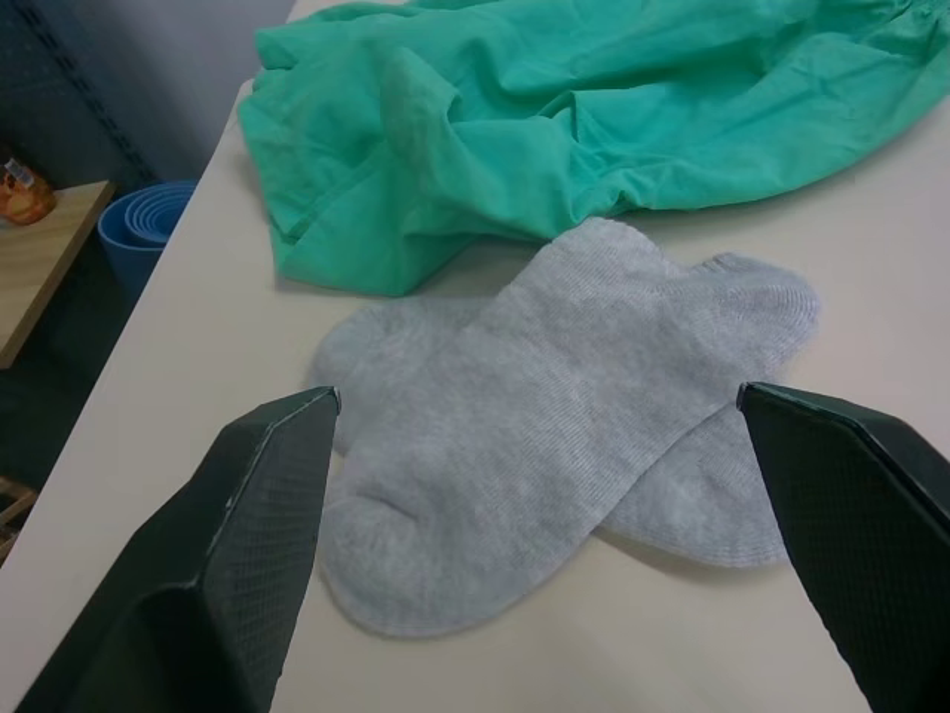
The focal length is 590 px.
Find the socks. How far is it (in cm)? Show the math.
Location: (566, 415)
Endpoints: (342, 464), (780, 371)
Size in the image = √((780 - 342)² + (464 - 371)²) = 448 px
True size ≈ 14.3 cm
Distance = focal length × true size / size in the image = 590 × 14.3 / 448 = 18.8 cm
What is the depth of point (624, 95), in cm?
27.3
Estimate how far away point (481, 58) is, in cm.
28.3
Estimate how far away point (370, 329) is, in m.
0.238
